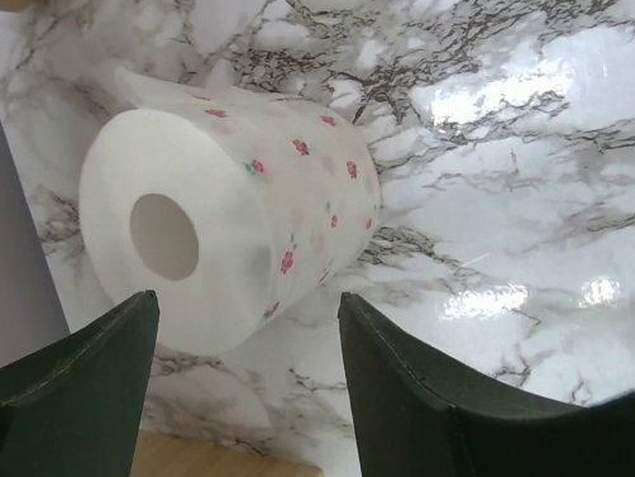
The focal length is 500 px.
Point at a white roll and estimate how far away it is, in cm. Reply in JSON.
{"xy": [223, 201], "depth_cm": 18.5}
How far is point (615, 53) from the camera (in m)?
0.20
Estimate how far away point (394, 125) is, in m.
0.26
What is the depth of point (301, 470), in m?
0.35
